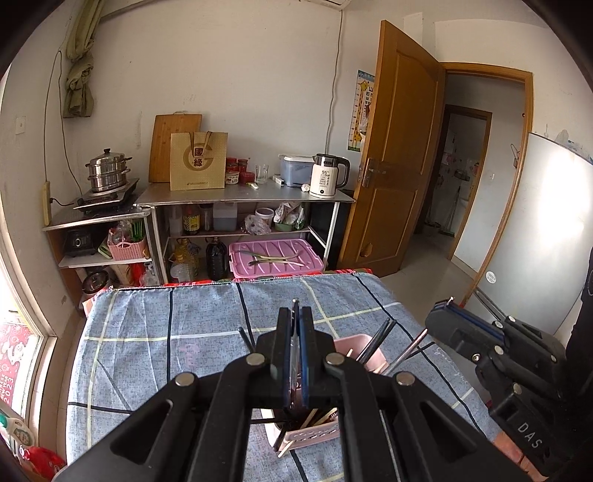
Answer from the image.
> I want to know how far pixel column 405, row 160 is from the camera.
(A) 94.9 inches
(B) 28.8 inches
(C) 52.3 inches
C
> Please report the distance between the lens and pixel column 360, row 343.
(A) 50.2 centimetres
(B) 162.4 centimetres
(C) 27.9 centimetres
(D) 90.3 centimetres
C
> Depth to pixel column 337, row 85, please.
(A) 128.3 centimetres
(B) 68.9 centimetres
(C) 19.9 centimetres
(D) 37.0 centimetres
A
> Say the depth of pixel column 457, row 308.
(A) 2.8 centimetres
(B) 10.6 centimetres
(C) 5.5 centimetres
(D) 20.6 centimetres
B
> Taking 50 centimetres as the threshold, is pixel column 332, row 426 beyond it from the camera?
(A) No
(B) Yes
A
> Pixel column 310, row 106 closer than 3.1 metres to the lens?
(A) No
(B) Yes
B
